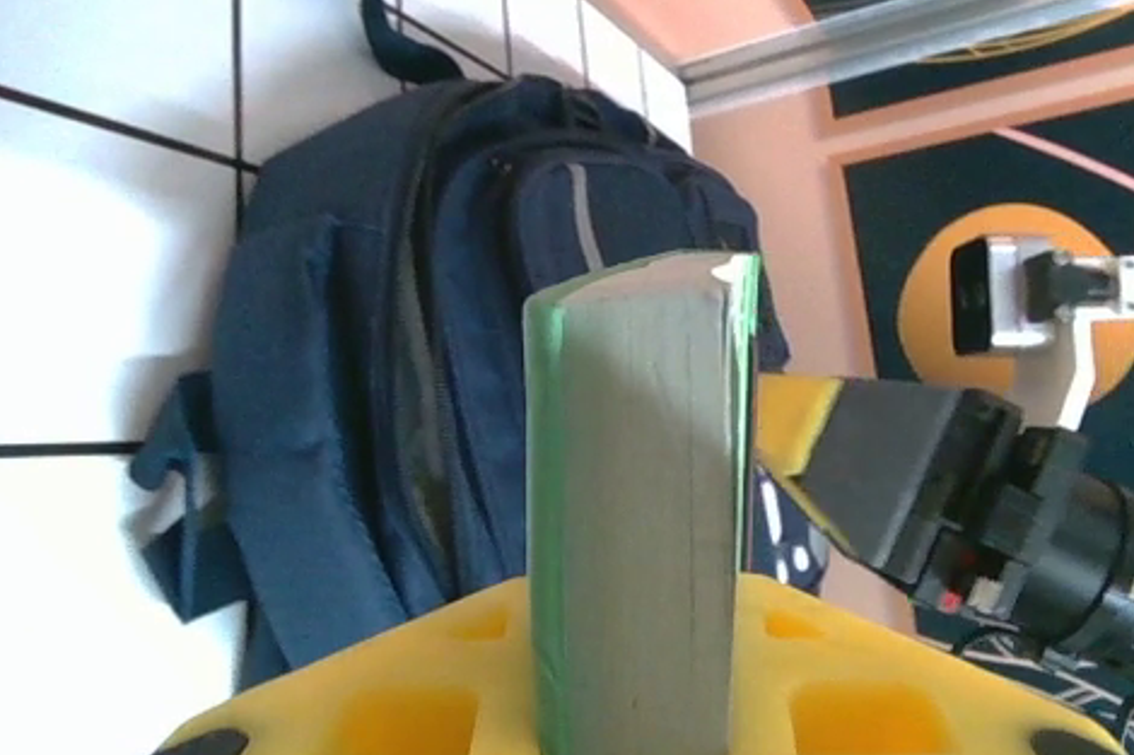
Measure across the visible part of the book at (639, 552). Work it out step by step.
Real size: about 1.4 cm
Edges: (529, 552), (744, 552)
Apparent size = 744 - 529 = 215 px
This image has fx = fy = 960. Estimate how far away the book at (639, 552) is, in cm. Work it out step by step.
Distance = focal length * real size / apparent size = 960 * 1.4 / 215 = 6.3 cm
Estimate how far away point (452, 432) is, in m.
0.300
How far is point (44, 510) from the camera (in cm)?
25.6
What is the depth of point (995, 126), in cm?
78.8
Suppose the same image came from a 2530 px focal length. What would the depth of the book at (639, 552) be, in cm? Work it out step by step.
Distance = focal length * real size / apparent size = 2530 * 1.4 / 215 = 16.5 cm
